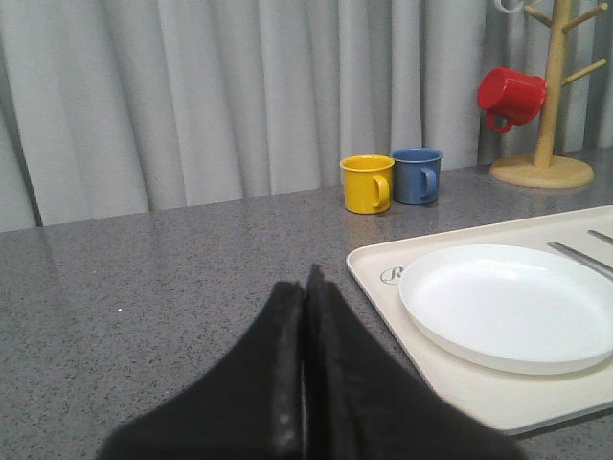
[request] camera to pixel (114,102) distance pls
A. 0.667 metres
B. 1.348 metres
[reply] A
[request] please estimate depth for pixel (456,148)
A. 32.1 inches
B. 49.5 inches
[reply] A
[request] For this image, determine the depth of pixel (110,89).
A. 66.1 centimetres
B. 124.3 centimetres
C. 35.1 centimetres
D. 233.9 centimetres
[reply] A
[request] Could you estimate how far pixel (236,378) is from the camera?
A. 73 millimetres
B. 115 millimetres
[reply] A
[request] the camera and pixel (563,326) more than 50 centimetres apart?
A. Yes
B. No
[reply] B
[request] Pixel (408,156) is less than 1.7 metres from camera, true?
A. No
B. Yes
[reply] B
